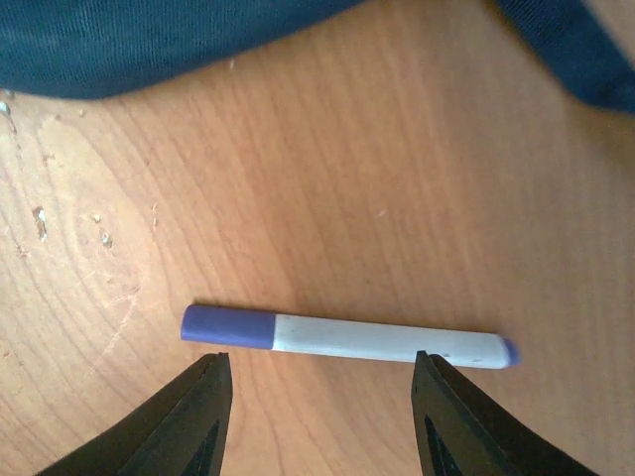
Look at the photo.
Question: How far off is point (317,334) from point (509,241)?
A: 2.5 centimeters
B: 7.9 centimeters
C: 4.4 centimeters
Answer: B

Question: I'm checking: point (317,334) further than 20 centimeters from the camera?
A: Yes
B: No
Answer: B

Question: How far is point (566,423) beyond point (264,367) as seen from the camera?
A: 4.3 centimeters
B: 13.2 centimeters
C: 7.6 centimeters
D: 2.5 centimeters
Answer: D

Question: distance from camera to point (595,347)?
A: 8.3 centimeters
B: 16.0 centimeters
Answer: B

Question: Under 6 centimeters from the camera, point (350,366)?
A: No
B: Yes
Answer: A

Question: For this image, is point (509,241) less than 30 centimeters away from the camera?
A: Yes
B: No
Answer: A

